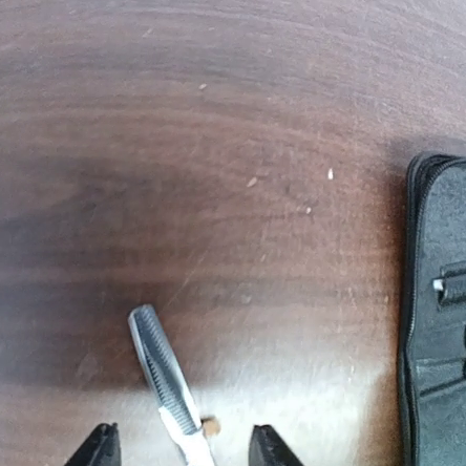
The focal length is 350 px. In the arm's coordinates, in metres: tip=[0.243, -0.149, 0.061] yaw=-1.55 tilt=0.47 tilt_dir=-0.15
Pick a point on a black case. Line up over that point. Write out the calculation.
Black case: pixel (452, 345)
Spot straight below the gripper: (174, 386)
Error right in the picture ≈ 0.150 m
Error up in the picture ≈ 0.009 m
Picture right, in the arm's axes = (cos(yaw), sin(yaw)) = (cos(-1.55), sin(-1.55)) = (0.021, -1.000)
Picture up, in the arm's axes = (-sin(yaw), cos(yaw)) = (1.000, 0.021)
Move = error right × picture right + error up × picture up = 0.150 × (0.021, -1.000) + 0.009 × (1.000, 0.021) = (0.012, -0.150) m
Target = tip + move = (0.243, -0.149) + (0.012, -0.150) = (0.255, -0.299) m
Length of the move = √(0.012² + (-0.150)²) = 0.150 m
Already lined up (within 0.02 m)? 0.150 ≥ 0.02, so no
